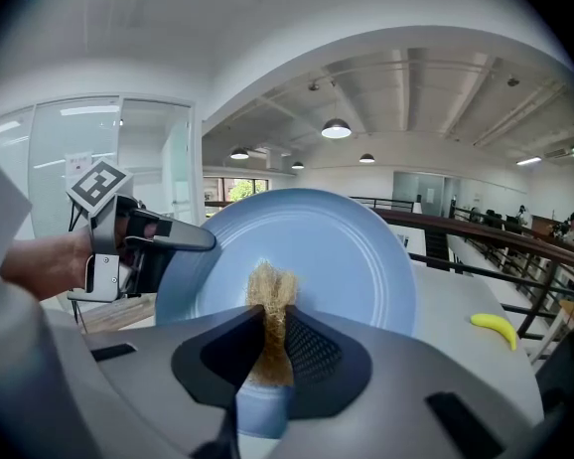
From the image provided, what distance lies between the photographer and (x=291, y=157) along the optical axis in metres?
7.21

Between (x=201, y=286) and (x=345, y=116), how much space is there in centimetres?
584.9

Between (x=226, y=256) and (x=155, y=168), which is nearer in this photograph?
(x=226, y=256)

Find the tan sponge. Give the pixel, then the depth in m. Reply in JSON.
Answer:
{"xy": [271, 305], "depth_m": 0.103}

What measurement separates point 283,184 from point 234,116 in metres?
4.22

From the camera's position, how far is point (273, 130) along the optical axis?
16.976 feet

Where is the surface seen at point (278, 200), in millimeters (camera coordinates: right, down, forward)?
(-12, -42, 212)

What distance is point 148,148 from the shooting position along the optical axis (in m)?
1.39

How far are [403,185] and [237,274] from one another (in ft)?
23.77

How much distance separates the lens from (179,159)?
184.6cm

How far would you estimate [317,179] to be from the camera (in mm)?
7230

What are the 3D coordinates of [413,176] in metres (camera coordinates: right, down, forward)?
(5.134, -2.151, 4.932)

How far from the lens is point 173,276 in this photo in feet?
0.55

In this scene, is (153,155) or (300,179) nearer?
(153,155)

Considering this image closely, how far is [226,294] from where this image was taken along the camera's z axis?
187 mm

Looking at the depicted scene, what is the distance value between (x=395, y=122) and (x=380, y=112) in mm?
906

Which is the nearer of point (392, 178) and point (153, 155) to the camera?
point (153, 155)

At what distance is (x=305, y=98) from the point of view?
3.34m
